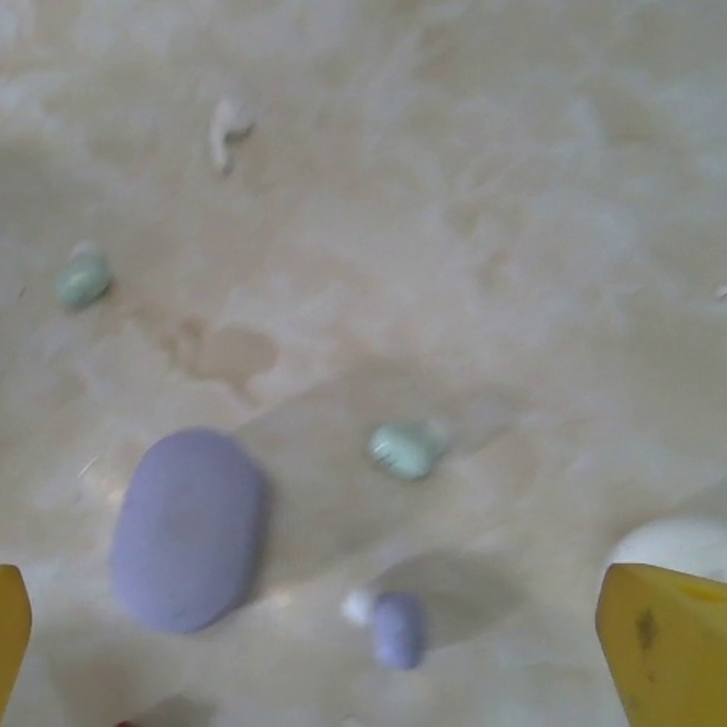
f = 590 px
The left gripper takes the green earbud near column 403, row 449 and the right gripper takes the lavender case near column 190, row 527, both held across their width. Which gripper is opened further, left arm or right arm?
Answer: right arm
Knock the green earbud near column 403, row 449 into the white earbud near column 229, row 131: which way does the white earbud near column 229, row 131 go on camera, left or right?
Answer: left
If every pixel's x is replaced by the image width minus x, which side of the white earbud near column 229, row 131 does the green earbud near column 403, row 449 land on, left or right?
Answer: left
